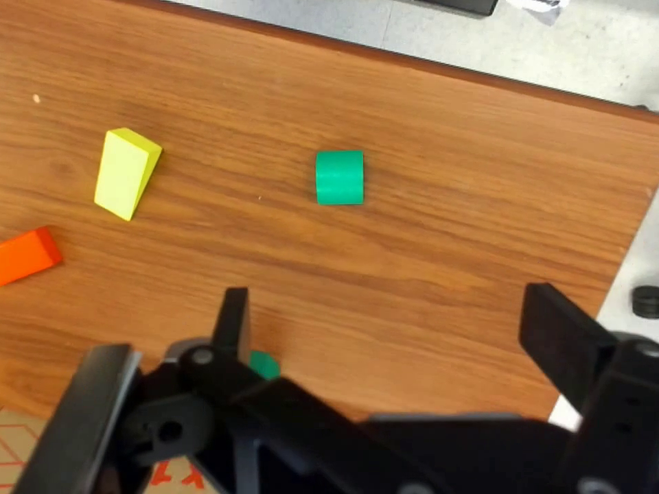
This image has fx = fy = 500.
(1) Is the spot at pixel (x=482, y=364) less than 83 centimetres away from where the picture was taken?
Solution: Yes.
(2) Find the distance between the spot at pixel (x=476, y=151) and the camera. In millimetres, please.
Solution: ~328 millimetres.
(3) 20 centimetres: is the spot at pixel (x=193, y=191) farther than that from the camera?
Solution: Yes.
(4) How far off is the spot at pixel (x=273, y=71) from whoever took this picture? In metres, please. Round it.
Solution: ~0.32 metres.
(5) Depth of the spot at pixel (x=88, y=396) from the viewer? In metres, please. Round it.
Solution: ~0.10 metres.
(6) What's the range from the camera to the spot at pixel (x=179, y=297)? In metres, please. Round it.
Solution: ~0.37 metres.
